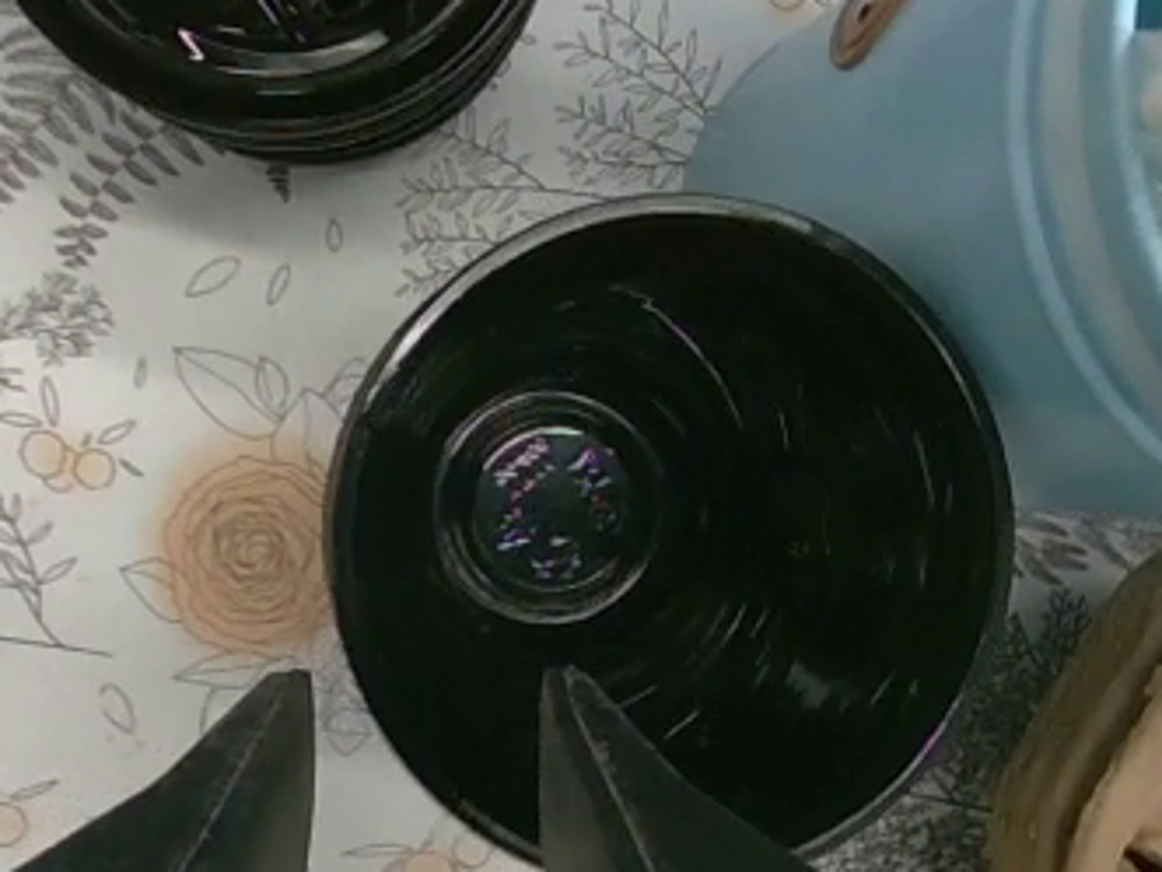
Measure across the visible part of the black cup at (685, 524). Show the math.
Actual size ~ 8.7 cm
Opposite edges: (329, 533), (1008, 516)
Size in the image = sqrt((1008 - 329)**2 + (533 - 516)**2) = 679 px
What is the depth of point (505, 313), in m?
0.20
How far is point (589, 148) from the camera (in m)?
0.29
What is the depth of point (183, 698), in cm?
28.7
